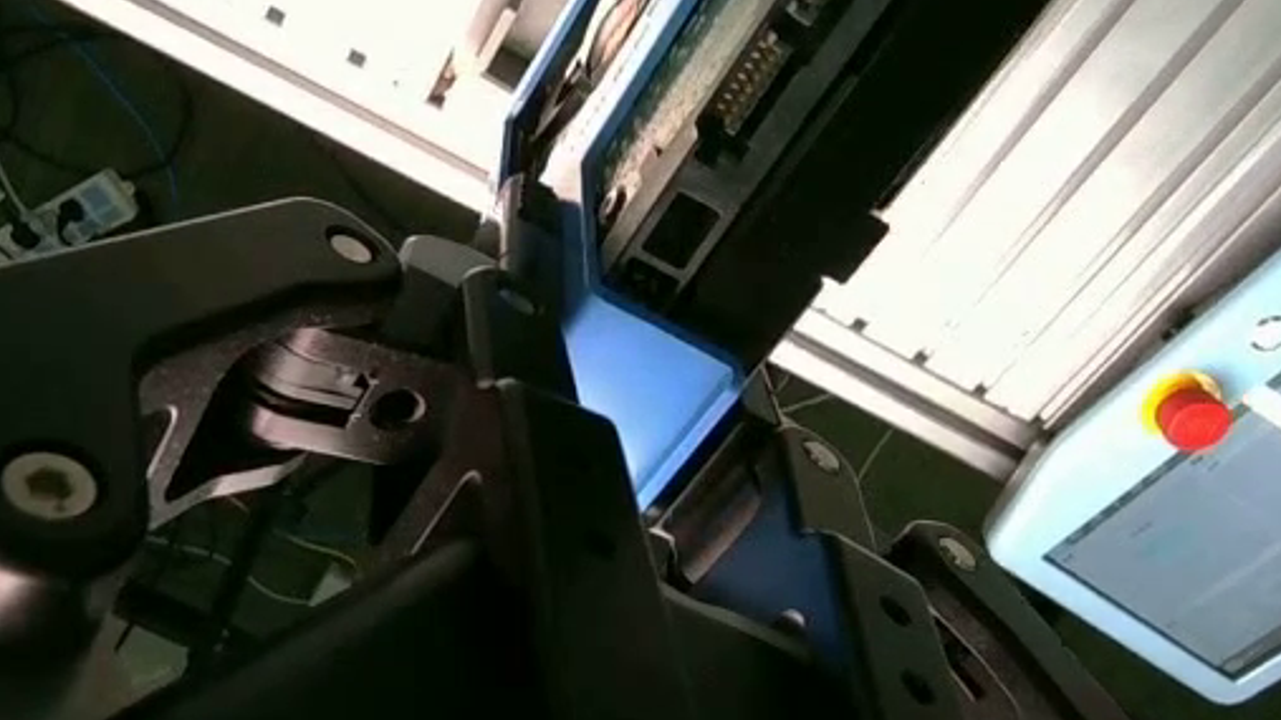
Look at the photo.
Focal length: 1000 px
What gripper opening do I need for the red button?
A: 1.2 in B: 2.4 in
A
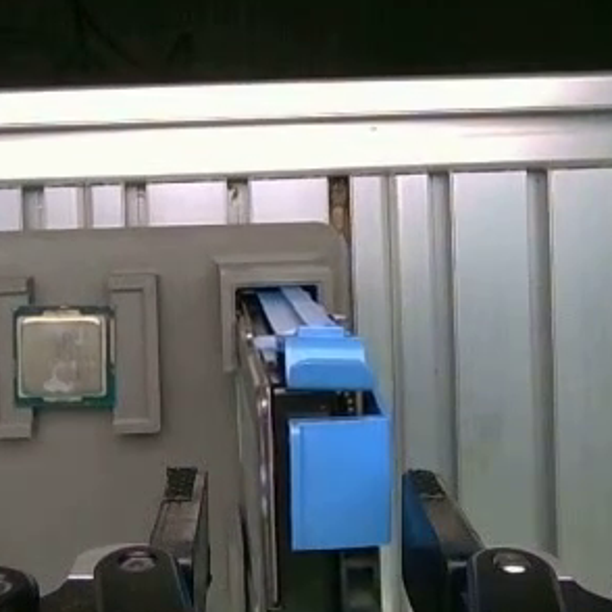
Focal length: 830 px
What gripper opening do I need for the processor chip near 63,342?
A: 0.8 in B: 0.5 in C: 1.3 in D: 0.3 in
C
